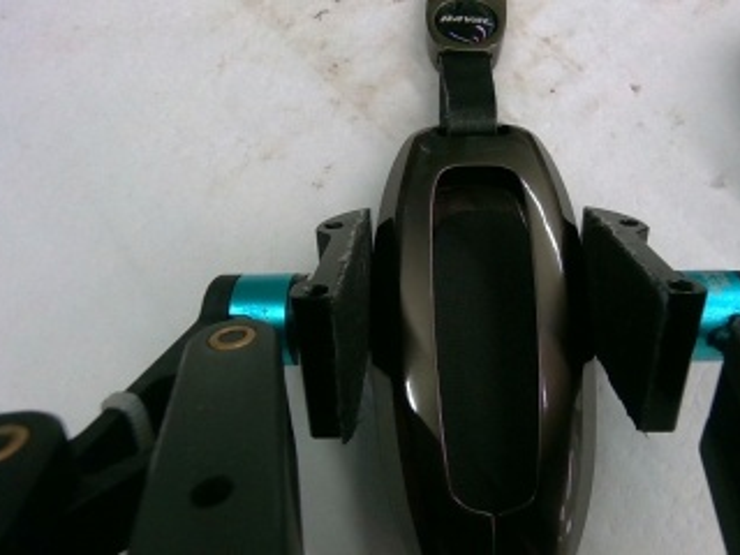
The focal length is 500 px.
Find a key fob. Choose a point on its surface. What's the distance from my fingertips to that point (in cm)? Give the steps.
Where the fingertips would meet: pixel (476, 306), depth ≈ 11.2 cm
Key fob: pixel (482, 336), depth ≈ 8.8 cm
Ahead = object depth - fingertip depth = 8.8 - 11.2 = -2.4 cm
Right of the fingertips ≈ -0.1 cm
Down from the fingertips ≈ 0.4 cm
Distance = √(ahead² + right² + down²) = √((-2.4)² + (-0.1)² + 0.4²) = 2.4 cm
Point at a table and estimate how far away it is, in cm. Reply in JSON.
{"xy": [121, 139], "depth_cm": 12.3}
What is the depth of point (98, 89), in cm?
12.8
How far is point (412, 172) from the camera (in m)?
0.096
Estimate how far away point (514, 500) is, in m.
0.080
